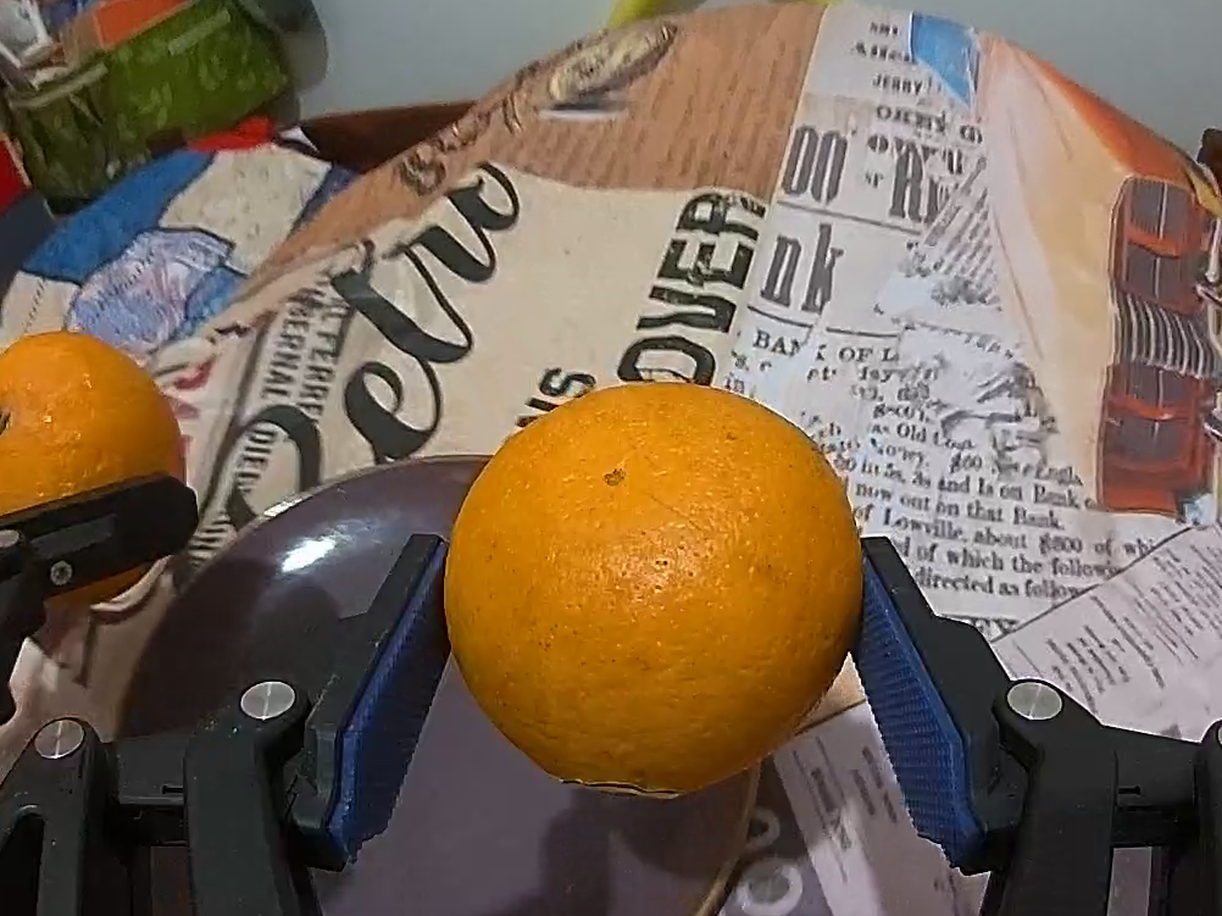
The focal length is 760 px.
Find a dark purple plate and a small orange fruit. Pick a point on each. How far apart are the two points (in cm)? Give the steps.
Dark purple plate: pixel (514, 900), depth ≈ 15.2 cm
Small orange fruit: pixel (655, 553), depth ≈ 8.8 cm
Gap across the image ≈ 11.5 cm
Depth gap = 15.2 - 8.8 = 6.4 cm
Distance = sqrt(gap across the image^2 + depth gap^2) = sqrt(11.5^2 + 6.4^2) = 13.2 cm
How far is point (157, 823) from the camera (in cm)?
5.7
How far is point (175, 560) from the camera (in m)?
0.24
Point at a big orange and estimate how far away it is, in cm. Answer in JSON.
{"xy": [59, 415], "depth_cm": 12.7}
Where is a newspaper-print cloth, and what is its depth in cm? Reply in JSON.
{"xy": [1055, 371], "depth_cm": 27.8}
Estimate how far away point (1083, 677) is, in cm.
17.6
